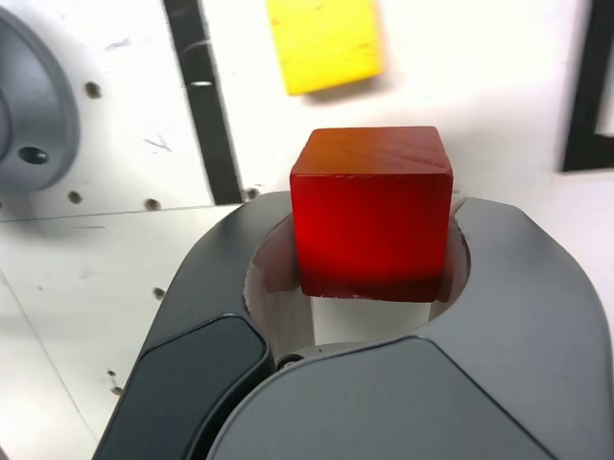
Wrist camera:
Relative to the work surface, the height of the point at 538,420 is 16.5 cm.
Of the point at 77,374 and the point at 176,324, the point at 176,324 is higher.
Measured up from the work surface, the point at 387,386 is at 16.0 cm.
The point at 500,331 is 14.9 cm above the work surface.
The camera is 20.1 cm above the work surface.
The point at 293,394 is 16.2 cm above the work surface.
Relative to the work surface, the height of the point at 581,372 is 15.7 cm.
